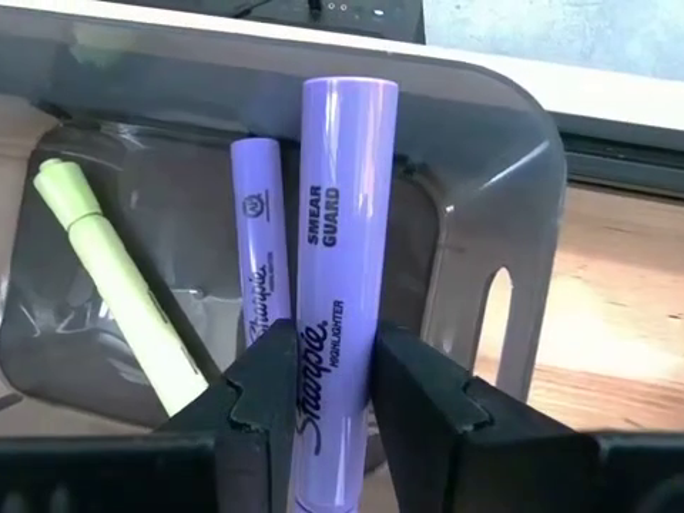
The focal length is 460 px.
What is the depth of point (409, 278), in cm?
17.8
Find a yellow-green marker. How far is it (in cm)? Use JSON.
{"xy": [120, 285], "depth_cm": 17.5}
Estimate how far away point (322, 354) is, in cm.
9.1
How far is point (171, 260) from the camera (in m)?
0.193
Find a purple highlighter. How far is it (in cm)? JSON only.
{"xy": [342, 214], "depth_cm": 8.5}
